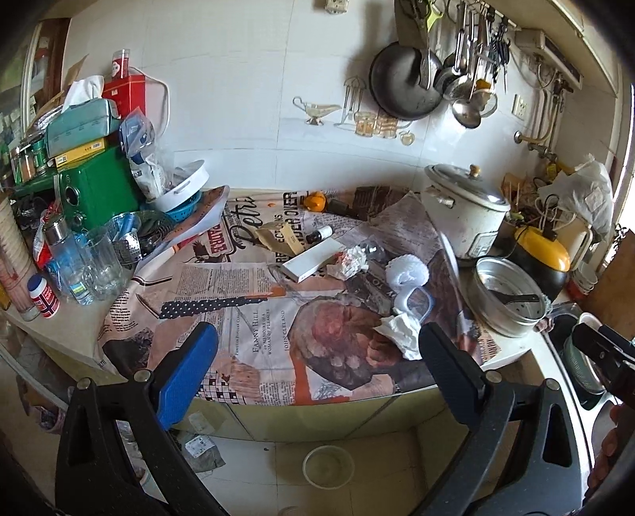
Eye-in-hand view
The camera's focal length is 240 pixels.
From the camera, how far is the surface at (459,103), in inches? 19.3
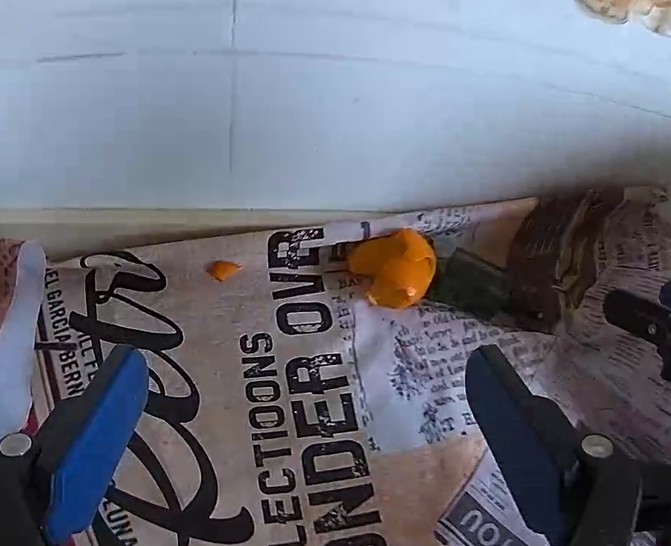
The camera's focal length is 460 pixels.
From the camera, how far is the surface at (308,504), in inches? 9.7
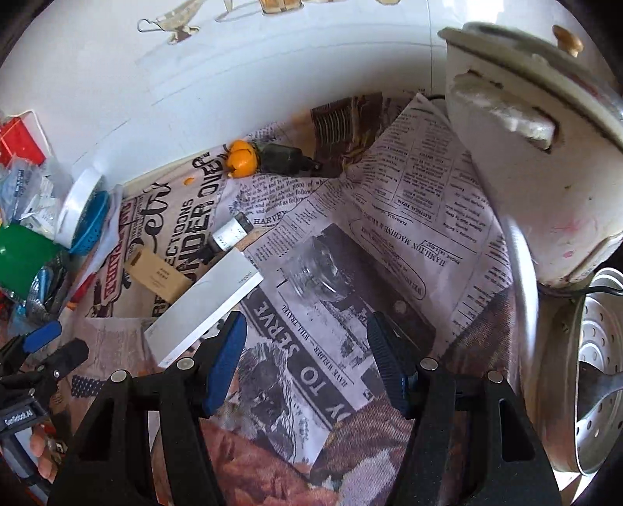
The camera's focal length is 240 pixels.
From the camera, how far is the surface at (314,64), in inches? 9.7
